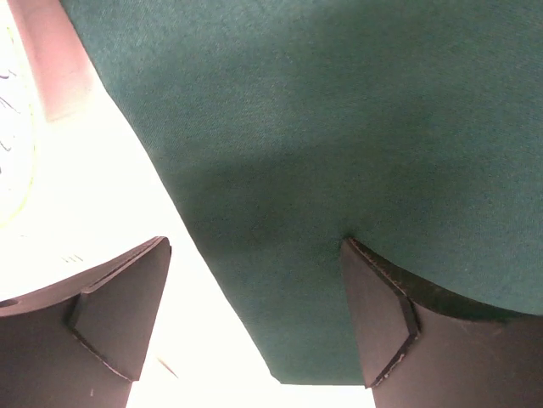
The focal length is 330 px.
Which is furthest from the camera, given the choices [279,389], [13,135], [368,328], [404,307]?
[279,389]

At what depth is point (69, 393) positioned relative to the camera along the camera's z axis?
0.079 m

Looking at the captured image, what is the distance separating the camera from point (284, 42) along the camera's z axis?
106 mm

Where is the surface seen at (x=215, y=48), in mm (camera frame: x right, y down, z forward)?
(-17, -53, 110)

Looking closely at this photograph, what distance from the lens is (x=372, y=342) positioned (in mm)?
102

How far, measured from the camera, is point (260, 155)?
0.425ft

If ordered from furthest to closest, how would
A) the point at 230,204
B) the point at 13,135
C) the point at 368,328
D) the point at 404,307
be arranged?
the point at 13,135
the point at 230,204
the point at 368,328
the point at 404,307

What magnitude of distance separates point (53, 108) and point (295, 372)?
0.639ft

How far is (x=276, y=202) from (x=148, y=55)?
0.238ft

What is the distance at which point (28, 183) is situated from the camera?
0.600 feet

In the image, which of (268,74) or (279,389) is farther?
(279,389)

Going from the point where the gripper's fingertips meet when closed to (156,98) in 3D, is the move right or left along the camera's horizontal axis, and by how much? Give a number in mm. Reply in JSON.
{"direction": "left", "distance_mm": 35}

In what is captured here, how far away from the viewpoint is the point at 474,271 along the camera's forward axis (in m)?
0.144

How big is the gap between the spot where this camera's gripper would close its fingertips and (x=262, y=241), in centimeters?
0.6

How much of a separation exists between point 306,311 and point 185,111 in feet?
0.376

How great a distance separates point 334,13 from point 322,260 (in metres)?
0.099

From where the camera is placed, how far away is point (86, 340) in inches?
3.25

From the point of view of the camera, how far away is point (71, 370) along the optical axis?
0.076m

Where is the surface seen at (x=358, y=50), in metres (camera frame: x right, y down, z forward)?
(0.029, -0.049, 0.104)

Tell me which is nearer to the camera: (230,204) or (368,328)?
(368,328)

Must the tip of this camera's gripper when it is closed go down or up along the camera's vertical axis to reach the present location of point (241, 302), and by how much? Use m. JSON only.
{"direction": "down", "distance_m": 0.034}

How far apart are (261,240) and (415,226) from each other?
66mm

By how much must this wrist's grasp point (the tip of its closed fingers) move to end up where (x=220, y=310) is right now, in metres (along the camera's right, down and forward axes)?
(-0.023, 0.048, 0.060)

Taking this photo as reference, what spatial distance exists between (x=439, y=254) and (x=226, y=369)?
183 mm

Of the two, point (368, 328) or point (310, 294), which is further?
point (310, 294)

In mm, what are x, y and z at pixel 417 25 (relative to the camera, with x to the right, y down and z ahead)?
(45, -54, 98)

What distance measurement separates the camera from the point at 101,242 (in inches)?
7.85
